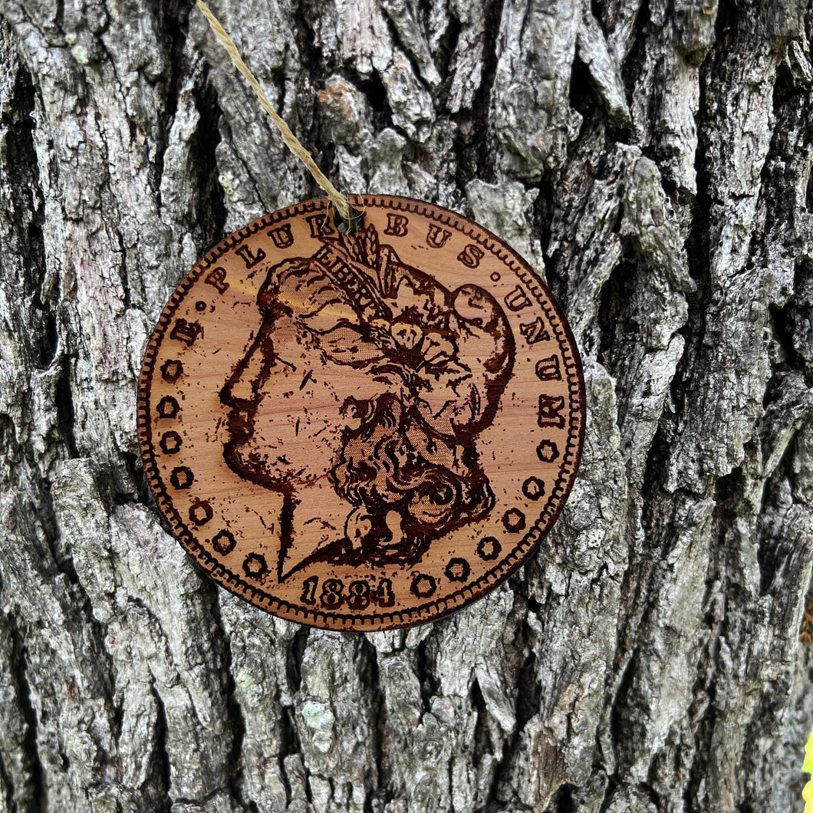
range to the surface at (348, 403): 7.5 in
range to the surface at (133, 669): 8.2 in
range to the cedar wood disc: 7.5 in
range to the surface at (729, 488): 8.5 in
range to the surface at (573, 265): 8.0 in
